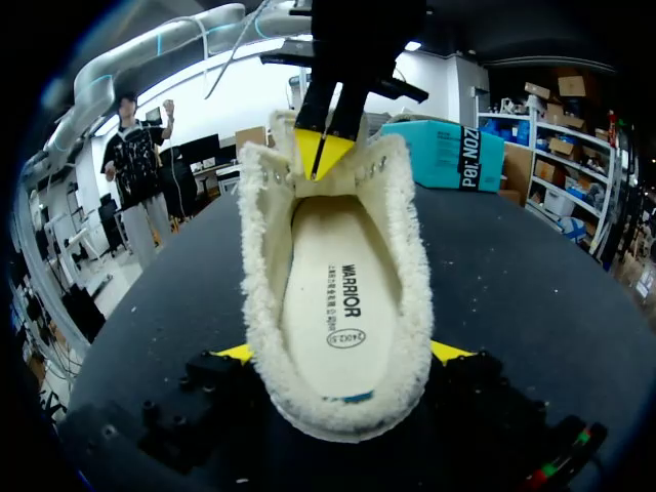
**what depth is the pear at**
I don't see the pear anywhere in the frame.

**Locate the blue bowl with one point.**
I don't see a blue bowl.

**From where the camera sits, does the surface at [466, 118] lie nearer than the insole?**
Nope

